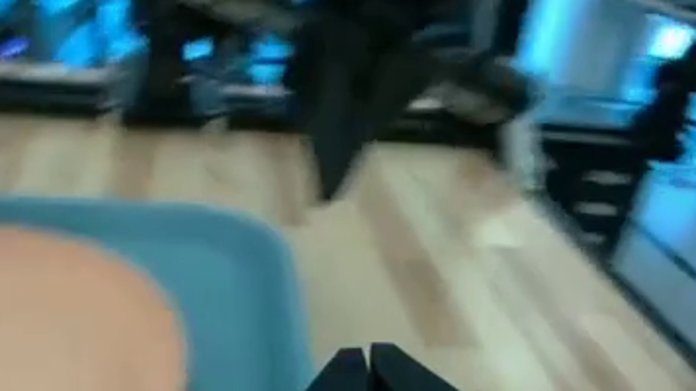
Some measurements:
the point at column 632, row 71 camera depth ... 3.723 meters
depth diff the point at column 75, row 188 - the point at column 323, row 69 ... 0.219 meters
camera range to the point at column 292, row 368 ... 0.333 meters
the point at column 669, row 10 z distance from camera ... 3.276 meters
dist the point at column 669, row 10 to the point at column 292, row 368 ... 3.481 meters
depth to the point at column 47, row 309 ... 0.363 meters
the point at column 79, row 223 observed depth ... 0.452 meters
